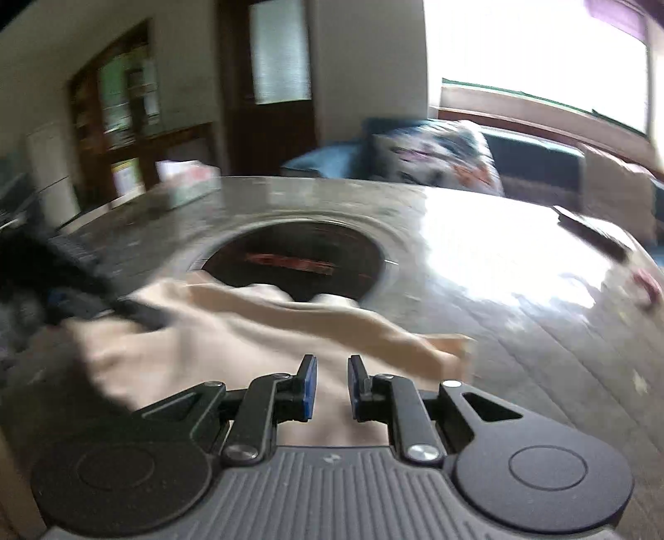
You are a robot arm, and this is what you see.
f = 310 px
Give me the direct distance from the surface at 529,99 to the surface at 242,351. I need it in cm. That's roughly 272.4 cm.
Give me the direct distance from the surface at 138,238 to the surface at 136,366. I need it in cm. That's roughly 35.1 cm.
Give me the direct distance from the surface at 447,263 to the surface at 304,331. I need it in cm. That's roughly 19.6 cm.
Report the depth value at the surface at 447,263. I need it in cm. 33.5 cm, roughly.
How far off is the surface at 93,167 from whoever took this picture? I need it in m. The surface at 93,167 sits about 3.197 m away.
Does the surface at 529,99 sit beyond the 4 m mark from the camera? no
